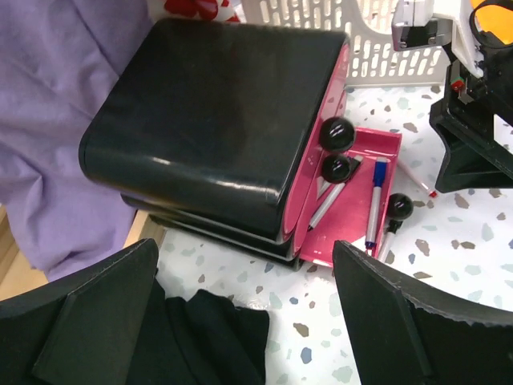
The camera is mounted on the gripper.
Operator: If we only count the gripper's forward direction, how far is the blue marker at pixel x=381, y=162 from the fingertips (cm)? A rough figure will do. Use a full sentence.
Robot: Depth-wise, along the approach, the blue marker at pixel x=381, y=162 lies in front of the fingers by 19 cm.
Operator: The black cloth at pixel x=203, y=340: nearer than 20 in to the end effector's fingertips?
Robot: Yes.
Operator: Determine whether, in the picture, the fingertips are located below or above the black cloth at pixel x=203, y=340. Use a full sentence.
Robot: In the picture, the fingertips are above the black cloth at pixel x=203, y=340.
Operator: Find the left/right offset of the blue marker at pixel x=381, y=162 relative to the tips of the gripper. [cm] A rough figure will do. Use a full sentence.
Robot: The TCP must translate sideways to align with the blue marker at pixel x=381, y=162, by 15 cm right.
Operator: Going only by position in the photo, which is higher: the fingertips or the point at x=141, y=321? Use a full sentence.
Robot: The fingertips are higher in the photo.
